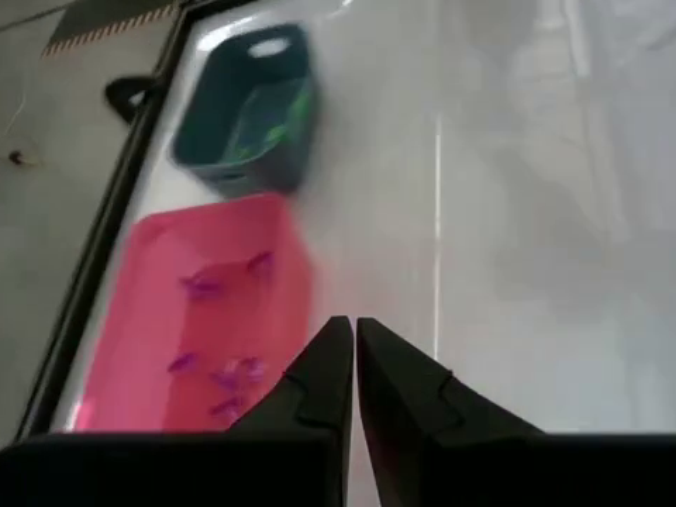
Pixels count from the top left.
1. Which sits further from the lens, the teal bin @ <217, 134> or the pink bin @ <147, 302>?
teal bin
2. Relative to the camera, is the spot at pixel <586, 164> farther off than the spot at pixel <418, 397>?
Yep.
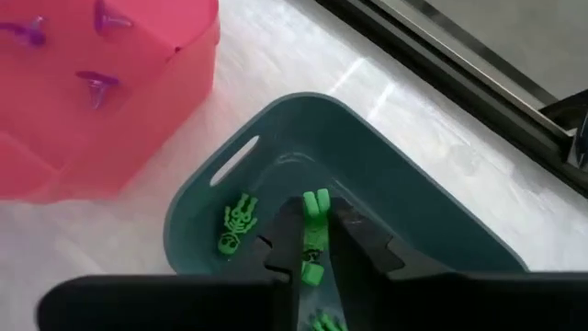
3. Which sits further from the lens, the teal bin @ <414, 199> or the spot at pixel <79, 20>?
spot at pixel <79, 20>
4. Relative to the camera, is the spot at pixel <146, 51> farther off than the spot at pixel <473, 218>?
Yep.
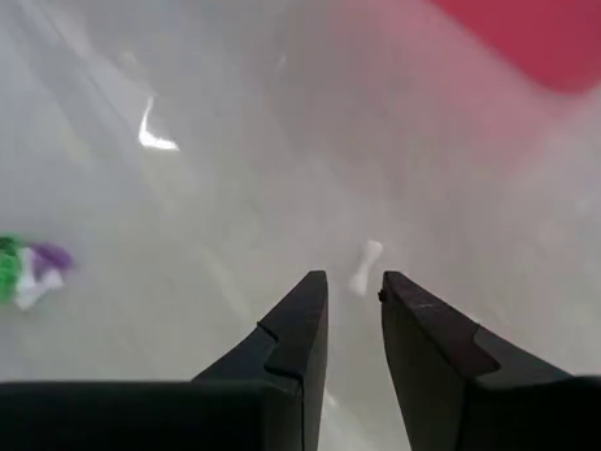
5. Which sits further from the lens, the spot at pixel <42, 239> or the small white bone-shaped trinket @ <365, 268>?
spot at pixel <42, 239>
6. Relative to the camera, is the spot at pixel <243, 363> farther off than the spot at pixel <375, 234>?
Nope.
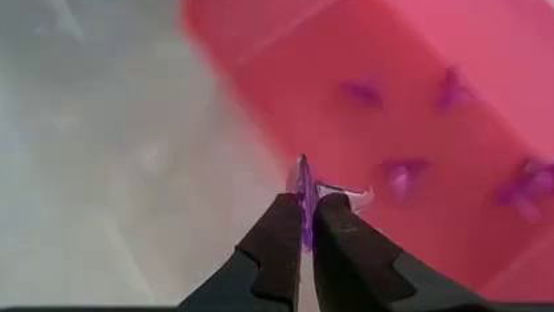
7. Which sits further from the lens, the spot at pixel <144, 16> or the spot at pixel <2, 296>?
spot at pixel <144, 16>
